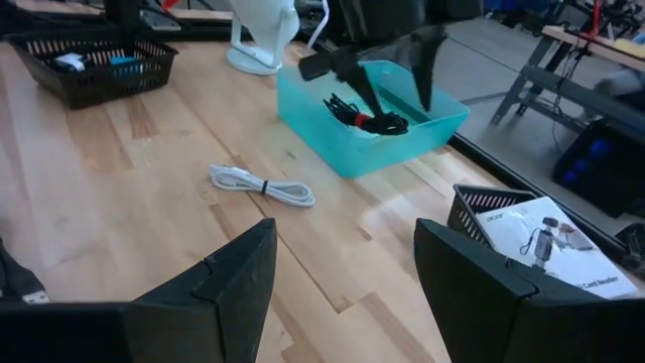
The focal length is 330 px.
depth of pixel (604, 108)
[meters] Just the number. 2.271
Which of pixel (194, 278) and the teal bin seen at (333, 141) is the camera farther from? teal bin seen at (333, 141)
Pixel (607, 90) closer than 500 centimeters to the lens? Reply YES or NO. YES
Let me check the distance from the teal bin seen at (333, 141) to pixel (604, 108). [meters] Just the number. 2.750
